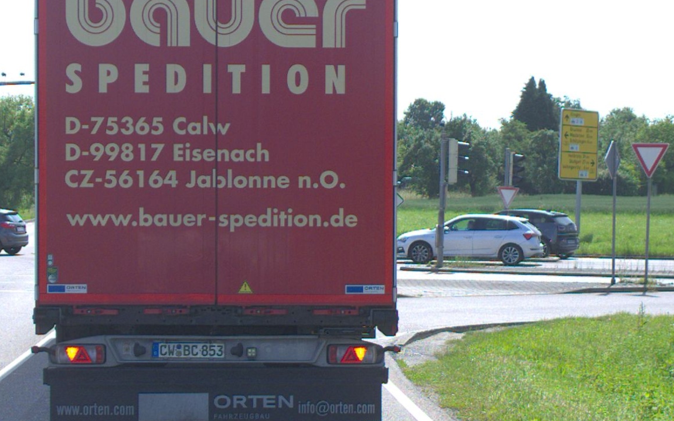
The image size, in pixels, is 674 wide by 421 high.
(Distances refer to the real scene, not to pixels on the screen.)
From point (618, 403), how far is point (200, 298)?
568 cm

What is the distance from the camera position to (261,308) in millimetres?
13907

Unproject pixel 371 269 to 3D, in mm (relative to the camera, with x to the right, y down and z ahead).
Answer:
(237, 405, 13945)

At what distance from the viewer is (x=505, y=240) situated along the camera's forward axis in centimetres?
5880

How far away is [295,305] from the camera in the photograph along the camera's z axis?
13928 millimetres

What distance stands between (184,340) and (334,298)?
2.43 meters

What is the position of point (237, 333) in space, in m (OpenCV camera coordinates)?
(-0.80, 0.98, 16.12)

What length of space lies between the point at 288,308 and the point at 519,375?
18.8 feet

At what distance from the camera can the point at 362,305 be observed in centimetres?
1396

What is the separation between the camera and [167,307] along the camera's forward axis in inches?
551

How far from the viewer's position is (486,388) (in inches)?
706

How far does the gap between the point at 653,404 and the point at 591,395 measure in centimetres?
60

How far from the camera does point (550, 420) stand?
14544 mm

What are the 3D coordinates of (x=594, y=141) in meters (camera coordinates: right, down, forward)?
(9.20, -2.45, 72.24)

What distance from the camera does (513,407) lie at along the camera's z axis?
1620 centimetres

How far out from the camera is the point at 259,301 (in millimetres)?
13917
